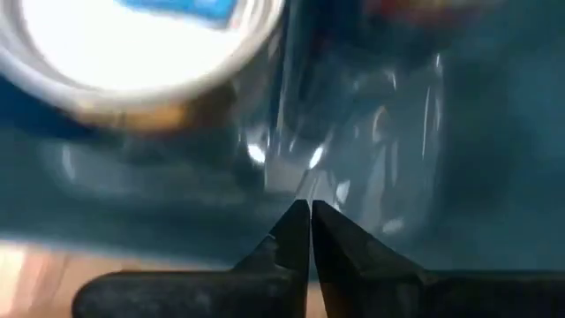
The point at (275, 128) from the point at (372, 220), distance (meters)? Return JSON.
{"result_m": 0.083}
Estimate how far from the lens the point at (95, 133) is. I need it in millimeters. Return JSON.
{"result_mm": 168}
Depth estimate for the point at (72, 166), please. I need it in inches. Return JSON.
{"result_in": 6.5}
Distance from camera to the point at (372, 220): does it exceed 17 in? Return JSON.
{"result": false}
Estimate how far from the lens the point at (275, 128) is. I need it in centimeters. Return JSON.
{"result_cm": 18.2}
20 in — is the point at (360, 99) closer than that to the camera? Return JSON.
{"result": true}
